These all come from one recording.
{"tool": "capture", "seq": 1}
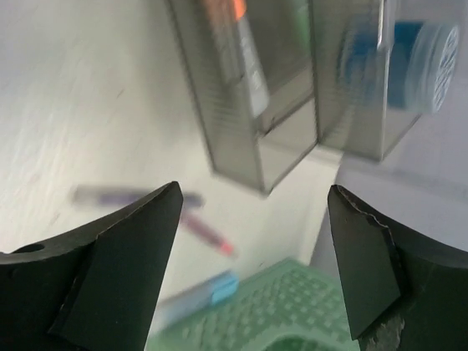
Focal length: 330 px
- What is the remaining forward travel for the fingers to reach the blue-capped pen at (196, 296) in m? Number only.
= 0.022
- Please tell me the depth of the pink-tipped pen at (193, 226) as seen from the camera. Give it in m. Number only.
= 0.321
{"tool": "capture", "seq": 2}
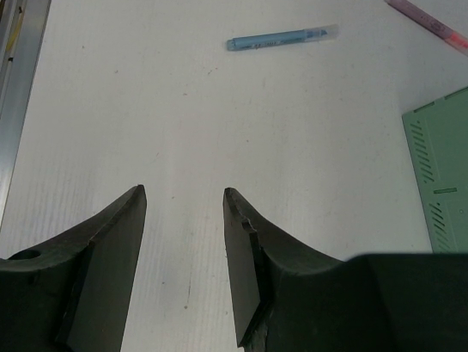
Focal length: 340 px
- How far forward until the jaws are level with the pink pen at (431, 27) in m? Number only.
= 0.263
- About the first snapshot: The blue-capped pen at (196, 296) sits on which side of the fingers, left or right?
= left
